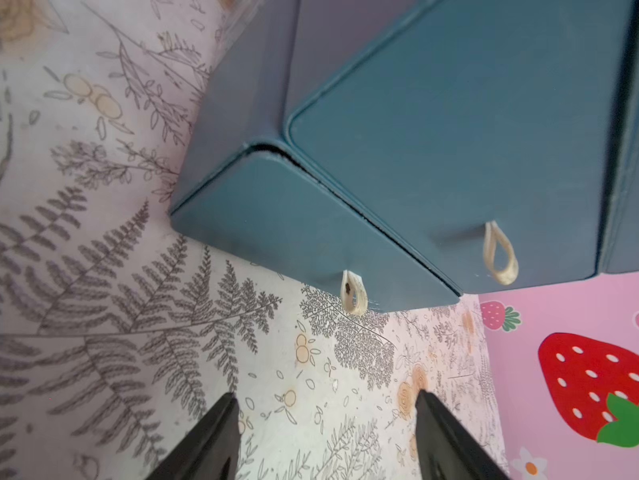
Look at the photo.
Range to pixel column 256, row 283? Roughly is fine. 0.15 metres
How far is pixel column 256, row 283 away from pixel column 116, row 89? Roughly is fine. 0.10 metres
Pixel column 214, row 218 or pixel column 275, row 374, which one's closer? Pixel column 214, row 218
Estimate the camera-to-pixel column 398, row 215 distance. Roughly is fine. 0.10 metres
